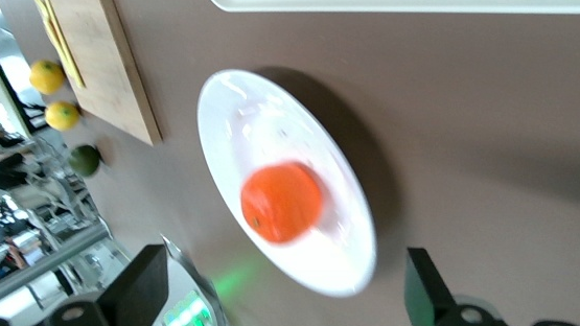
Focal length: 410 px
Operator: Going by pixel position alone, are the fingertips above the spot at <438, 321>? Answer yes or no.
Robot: Yes
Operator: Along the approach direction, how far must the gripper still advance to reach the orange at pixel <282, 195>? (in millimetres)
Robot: 171 mm
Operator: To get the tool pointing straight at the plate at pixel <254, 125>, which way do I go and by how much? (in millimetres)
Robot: Left 46 mm / up 18 mm
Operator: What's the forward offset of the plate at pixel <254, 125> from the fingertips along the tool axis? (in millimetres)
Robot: 227 mm
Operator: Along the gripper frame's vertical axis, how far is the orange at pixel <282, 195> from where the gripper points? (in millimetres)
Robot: Down 33 mm
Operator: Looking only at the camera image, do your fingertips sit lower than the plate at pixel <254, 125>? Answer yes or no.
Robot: Yes
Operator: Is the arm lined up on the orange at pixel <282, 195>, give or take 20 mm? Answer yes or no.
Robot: No
